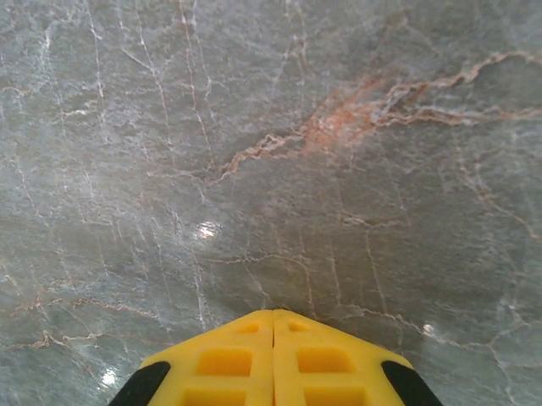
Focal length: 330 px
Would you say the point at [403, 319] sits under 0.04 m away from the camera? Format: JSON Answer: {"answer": false}
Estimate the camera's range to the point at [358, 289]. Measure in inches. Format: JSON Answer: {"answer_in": 3.1}
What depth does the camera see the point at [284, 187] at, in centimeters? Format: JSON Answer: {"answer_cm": 7.8}
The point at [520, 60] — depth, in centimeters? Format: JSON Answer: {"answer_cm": 5.5}
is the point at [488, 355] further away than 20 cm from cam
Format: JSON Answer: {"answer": false}
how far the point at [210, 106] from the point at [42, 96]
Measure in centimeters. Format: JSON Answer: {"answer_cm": 5.6}
